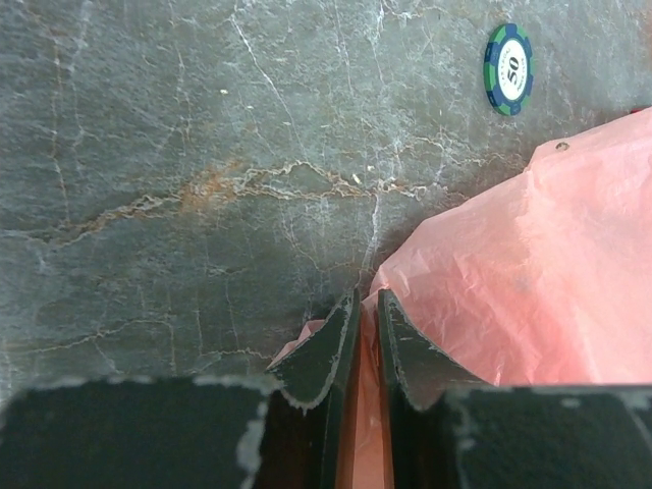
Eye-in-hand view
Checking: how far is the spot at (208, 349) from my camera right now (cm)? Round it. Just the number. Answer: 13
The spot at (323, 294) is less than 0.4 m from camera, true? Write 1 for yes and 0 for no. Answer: 1
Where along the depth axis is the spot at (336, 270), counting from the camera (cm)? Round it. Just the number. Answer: 15
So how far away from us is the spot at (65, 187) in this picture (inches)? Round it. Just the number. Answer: 4
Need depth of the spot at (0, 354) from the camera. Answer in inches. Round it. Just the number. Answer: 4
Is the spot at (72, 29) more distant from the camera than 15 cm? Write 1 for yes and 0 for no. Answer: 0
